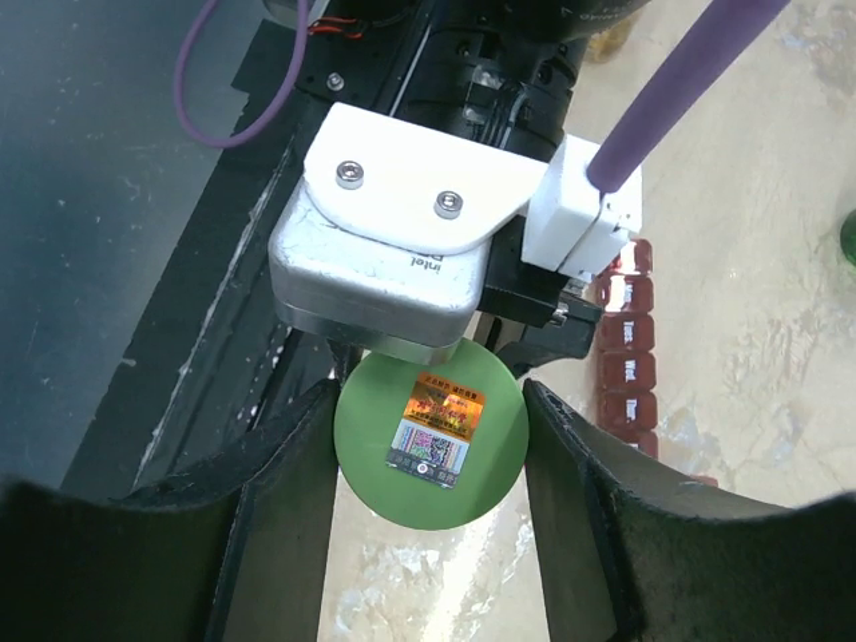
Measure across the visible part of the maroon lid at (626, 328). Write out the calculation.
Actual size ≈ 2.7 cm
Endpoints: (626, 313), (626, 349)
Size in the image = 349 − 313 = 36 px
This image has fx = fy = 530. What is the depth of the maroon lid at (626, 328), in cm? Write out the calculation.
Depth = focal length × actual size / size in the image = 530 × 2.7 / 36 = 39.8 cm
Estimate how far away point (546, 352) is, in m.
0.167
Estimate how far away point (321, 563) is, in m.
0.118
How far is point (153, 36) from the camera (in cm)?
43.3
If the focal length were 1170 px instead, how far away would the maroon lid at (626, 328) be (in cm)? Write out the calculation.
Depth = focal length × actual size / size in the image = 1170 × 2.7 / 36 = 87.8 cm
